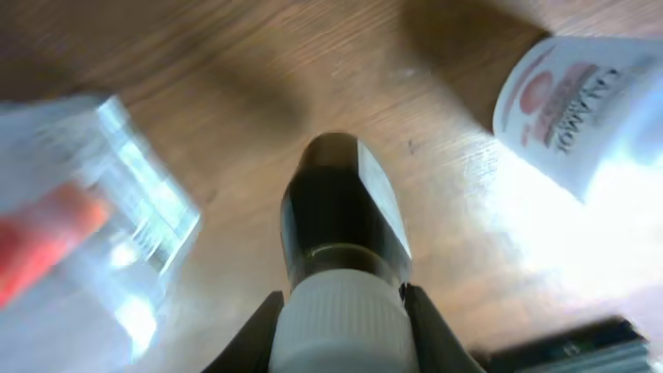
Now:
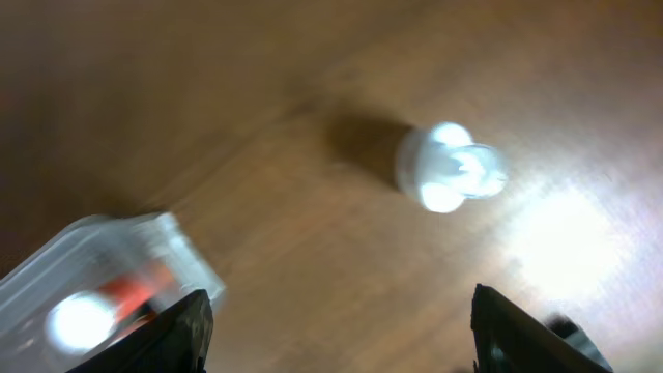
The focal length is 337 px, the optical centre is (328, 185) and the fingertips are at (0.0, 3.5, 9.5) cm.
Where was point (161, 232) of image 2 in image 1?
[101, 134]
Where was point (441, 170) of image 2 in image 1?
out of view
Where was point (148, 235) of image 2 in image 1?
[78, 141]
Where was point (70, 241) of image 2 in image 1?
out of view
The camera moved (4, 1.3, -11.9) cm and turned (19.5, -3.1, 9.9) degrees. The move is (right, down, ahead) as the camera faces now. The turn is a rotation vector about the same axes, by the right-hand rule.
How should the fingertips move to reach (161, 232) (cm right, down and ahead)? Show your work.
In image 1: (101, 134)
Lens distortion: small
Corrected for the turn = (101, 134) rotated by (-19.5, 3.1, -9.9) degrees = (126, 287)
Disparity in y = 287 - 232 = 55 px
Pixels from centre = 287 - 185 = 102 px
Depth = (focal length · move down - pixels from centre · move ahead) / disparity = (337 · 1.3 - 102 · (-11.9)) / 55 = (438.1 - (-1213.8)) / 55 = 1651.9 / 55 = 30.0 cm
Right of the camera = (x - centre x) · depth / focal length = (161 - 328) · 30.0 / 337 = -14.9 cm
Down from the camera = (y - centre y) · depth / focal length = (232 - 185) · 30.0 / 337 = 4.2 cm
Offset = (right, down, depth) - fingertips = (-14.9, 4.2, 30.0) - (0.0, 3.5, 9.5) = (-14.9, 0.7, 20.5) cm
If I closed now, would that point be between the fingertips? no
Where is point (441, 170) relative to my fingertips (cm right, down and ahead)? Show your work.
In image 1: out of view, so can't triangulate
Depth ≈ 20.9 cm
Right of the camera = (x - centre x) · depth / focal length = (441 - 328) · 20.9 / 337 = 7.0 cm
Down from the camera = (y - centre y) · depth / focal length = (170 - 185) · 20.9 / 337 = -0.9 cm
Offset = (right, down, depth) - fingertips = (7.0, -0.9, 20.9) - (0.0, 3.5, 9.5) = (7.0, -4.4, 11.4) cm
If I closed now, would that point be between the fingertips? no
